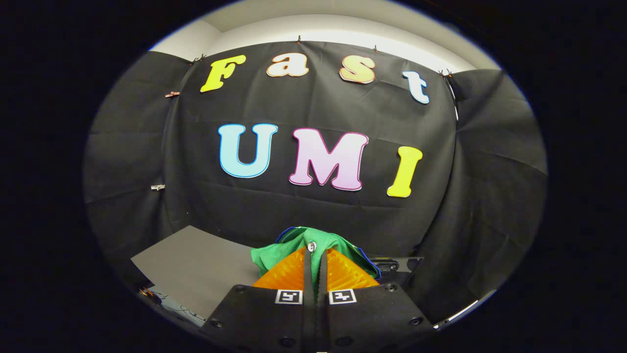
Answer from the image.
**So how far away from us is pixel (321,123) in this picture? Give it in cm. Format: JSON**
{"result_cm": 70.3}

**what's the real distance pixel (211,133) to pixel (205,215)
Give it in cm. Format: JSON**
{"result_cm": 56.8}

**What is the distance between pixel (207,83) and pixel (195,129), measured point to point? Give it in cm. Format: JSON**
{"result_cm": 35.8}

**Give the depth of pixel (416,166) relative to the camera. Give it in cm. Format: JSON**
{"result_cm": 73.4}

